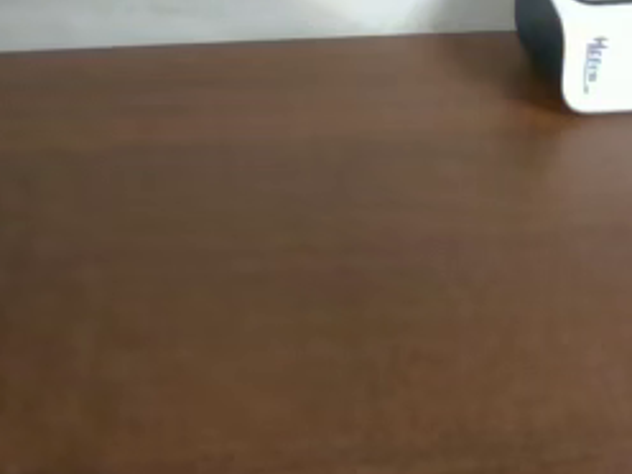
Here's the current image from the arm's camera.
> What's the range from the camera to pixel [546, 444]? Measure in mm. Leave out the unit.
309
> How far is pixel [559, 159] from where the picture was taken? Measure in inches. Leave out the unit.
18.3
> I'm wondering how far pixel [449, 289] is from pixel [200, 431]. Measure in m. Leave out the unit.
0.131
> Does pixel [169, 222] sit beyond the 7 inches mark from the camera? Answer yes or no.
yes
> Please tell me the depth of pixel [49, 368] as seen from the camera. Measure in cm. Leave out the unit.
33.8
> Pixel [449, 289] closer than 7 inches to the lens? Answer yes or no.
no
